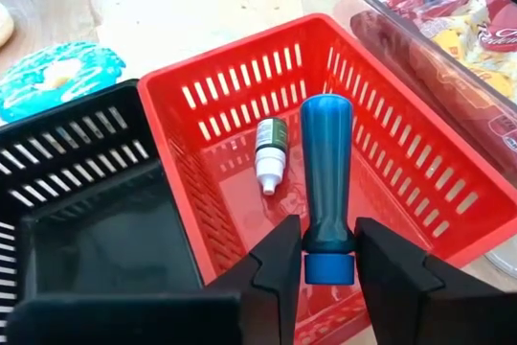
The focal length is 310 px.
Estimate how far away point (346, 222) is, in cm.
9.8
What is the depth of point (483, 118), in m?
0.156
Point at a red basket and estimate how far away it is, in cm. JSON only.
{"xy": [438, 207], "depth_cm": 14.9}
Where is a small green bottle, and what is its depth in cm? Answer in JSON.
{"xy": [269, 151], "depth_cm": 17.6}
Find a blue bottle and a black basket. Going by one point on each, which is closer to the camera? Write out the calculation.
Blue bottle: pixel (325, 182), depth: about 9.9 cm
Black basket: pixel (94, 225), depth: about 17.9 cm
Depths: 9.9 < 17.9
Answer: blue bottle
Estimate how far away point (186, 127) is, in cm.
18.3
